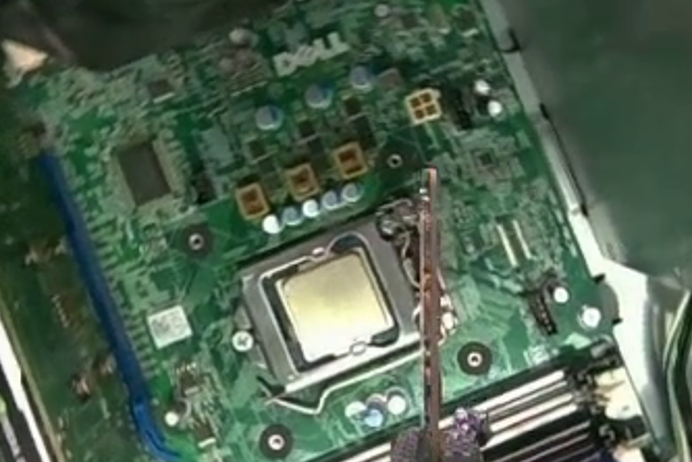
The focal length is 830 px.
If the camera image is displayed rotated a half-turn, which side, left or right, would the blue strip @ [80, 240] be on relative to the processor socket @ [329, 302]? Right
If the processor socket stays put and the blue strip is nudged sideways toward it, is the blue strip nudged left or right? Right
